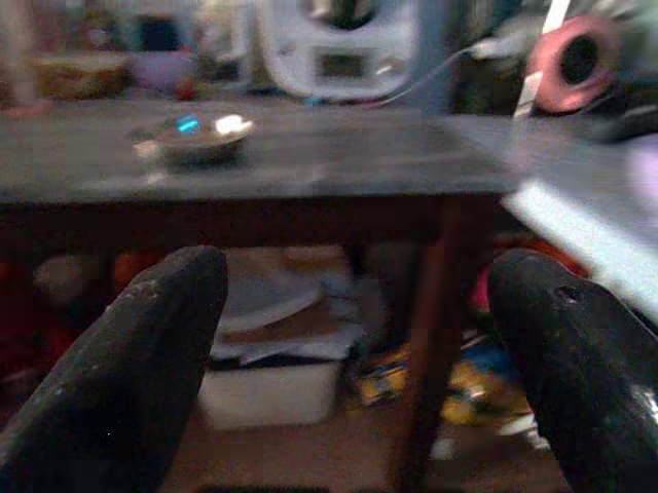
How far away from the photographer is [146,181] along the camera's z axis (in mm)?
409

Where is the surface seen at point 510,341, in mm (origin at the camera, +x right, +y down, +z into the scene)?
(37, 20, 88)

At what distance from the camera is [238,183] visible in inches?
16.20

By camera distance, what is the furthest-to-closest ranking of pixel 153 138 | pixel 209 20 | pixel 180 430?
1. pixel 209 20
2. pixel 153 138
3. pixel 180 430

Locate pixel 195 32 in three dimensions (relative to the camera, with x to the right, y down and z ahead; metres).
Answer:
(-0.294, -0.457, 0.889)

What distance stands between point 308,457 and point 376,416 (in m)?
0.185

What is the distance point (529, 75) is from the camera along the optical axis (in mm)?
740

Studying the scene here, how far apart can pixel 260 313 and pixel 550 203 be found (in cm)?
60.1

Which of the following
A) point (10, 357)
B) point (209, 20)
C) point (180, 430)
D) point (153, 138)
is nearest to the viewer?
point (180, 430)

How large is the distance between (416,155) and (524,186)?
0.414ft

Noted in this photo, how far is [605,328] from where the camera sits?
0.066 m

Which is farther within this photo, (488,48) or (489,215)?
(488,48)

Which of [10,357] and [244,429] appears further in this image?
[244,429]

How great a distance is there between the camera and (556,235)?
407mm

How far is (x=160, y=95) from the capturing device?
2.554 ft

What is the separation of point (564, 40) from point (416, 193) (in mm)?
459

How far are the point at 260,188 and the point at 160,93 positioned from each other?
503 millimetres

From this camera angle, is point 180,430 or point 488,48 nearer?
point 180,430

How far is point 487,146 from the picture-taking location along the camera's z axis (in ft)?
1.815

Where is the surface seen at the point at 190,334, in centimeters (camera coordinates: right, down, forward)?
(-2.7, 1.7, 7.9)

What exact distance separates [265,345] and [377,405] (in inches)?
13.32

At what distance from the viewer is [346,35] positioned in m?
0.762

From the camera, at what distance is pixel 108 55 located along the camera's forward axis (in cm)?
75.8
